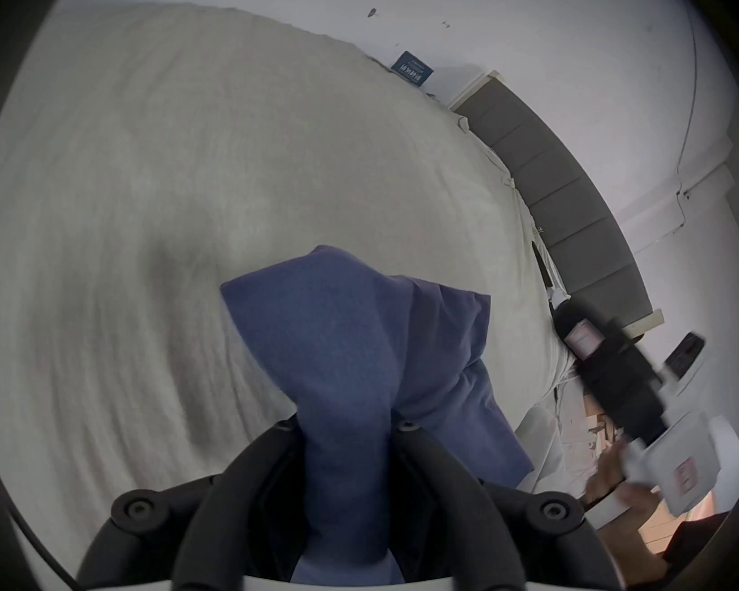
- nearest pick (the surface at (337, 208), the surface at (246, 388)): The surface at (246, 388).
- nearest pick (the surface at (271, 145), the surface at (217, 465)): The surface at (217, 465).
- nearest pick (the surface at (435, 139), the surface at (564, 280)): The surface at (435, 139).
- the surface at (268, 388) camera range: 0.13 metres.
